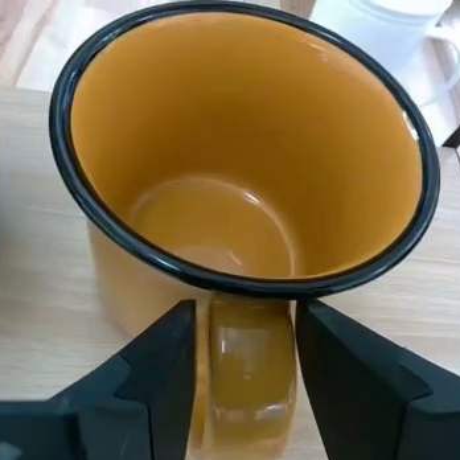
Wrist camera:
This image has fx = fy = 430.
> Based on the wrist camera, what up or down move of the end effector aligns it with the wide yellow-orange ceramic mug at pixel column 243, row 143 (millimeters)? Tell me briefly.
33 millimetres up in the tool frame.
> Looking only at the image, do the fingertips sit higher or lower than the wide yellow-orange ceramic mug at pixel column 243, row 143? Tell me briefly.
In the image, the fingertips appear lower than the wide yellow-orange ceramic mug at pixel column 243, row 143.
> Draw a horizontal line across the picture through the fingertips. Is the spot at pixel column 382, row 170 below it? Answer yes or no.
No.
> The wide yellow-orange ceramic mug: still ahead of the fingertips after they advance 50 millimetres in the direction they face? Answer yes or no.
Yes.
